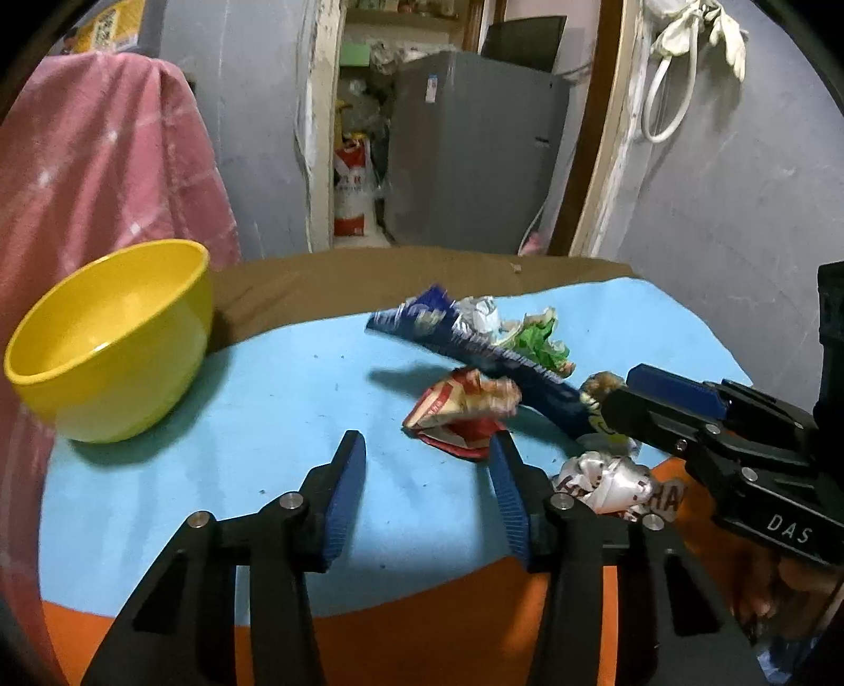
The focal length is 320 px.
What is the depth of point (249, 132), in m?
0.388
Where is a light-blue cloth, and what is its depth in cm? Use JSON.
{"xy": [295, 396], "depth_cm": 14.8}
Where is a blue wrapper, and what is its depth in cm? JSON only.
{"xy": [463, 346], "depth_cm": 13.9}
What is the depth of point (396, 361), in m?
0.171
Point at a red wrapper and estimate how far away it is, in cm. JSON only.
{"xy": [461, 413], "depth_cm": 13.2}
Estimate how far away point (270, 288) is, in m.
0.205
